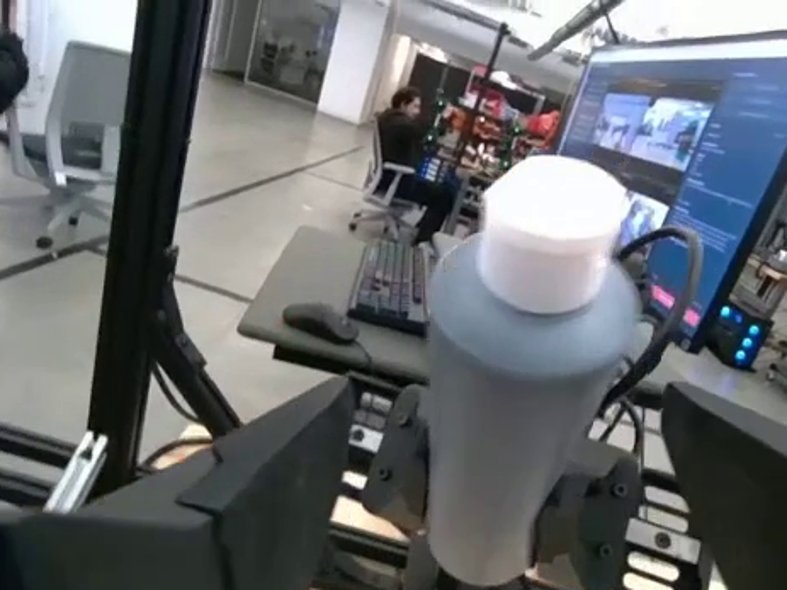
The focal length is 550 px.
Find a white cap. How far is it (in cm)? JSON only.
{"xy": [556, 201], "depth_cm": 11.3}
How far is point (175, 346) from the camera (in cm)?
45.9
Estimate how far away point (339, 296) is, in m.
1.001
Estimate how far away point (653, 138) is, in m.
0.913
